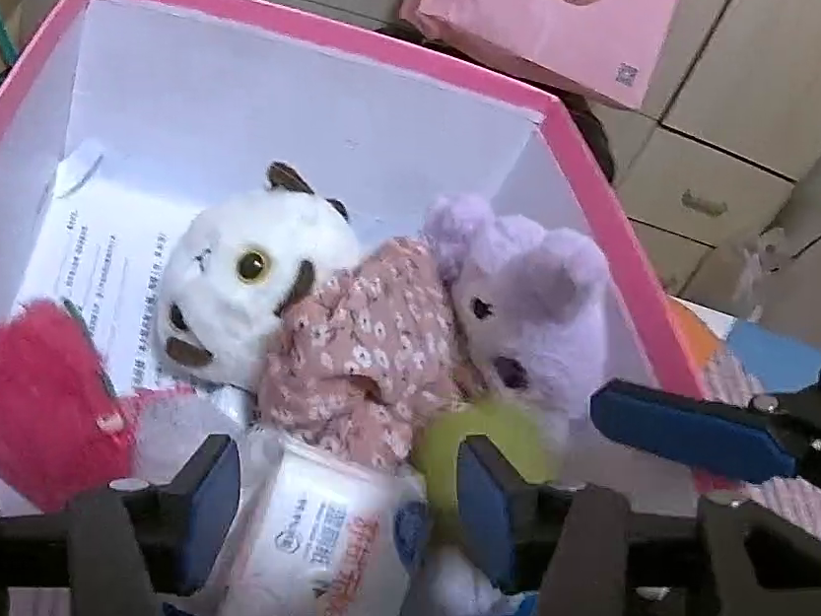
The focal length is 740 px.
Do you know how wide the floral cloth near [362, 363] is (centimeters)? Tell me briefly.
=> Approximately 6.1 centimetres.
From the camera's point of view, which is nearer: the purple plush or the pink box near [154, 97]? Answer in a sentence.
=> It's the purple plush.
